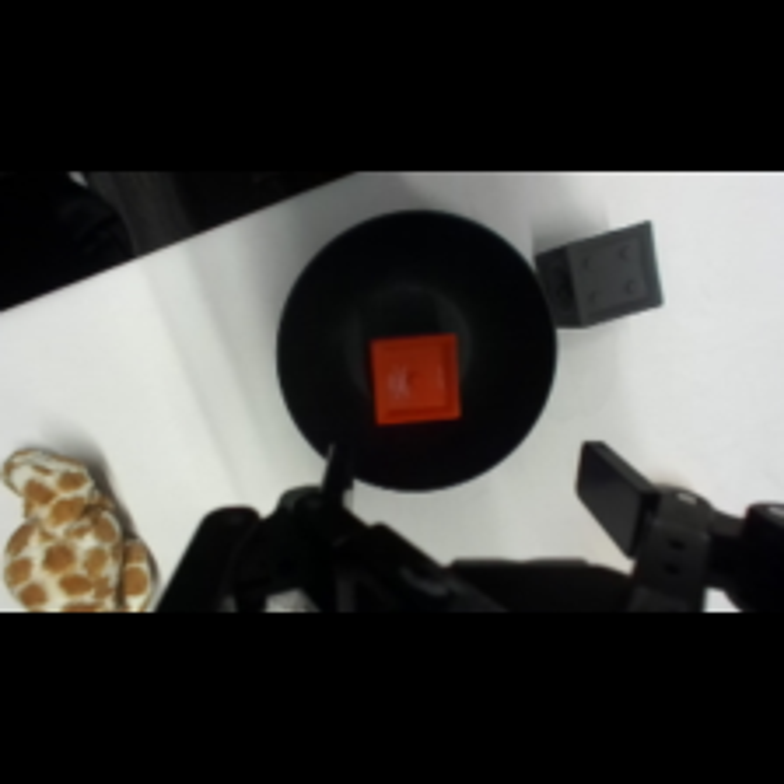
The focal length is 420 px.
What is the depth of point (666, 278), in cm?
32.9
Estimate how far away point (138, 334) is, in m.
0.321
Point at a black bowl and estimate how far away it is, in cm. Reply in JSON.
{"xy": [407, 274], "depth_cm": 31.8}
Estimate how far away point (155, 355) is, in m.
0.324
